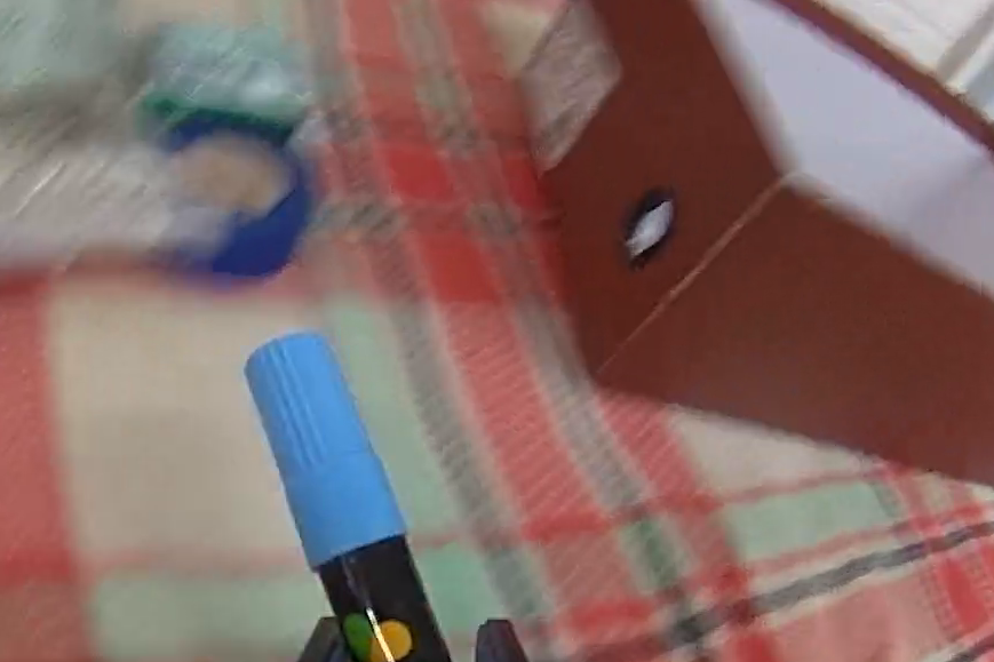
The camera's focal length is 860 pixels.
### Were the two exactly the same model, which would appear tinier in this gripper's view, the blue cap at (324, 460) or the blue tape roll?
the blue tape roll

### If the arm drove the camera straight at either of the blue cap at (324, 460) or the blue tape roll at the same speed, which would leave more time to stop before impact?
the blue tape roll

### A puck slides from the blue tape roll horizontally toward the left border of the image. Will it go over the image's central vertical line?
no

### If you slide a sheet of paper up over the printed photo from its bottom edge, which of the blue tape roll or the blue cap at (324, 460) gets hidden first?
the blue cap

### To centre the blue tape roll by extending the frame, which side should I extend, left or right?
left

